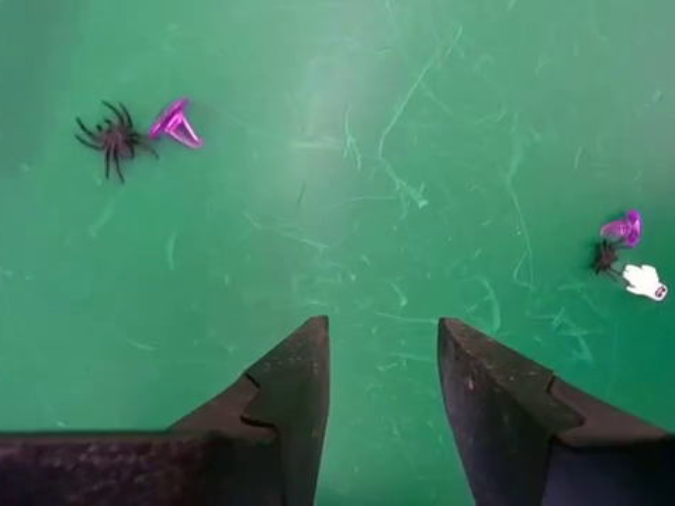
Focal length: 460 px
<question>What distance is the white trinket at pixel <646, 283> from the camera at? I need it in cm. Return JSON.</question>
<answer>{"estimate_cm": 30.8}</answer>
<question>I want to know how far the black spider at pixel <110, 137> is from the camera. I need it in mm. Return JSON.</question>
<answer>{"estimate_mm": 207}</answer>
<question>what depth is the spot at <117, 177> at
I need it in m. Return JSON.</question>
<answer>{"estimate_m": 0.212}</answer>
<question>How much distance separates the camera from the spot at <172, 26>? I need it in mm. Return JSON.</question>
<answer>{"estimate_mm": 207}</answer>
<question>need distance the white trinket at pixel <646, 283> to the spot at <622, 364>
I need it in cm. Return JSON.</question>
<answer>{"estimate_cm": 6.4}</answer>
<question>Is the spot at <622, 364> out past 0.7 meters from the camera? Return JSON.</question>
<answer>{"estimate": false}</answer>
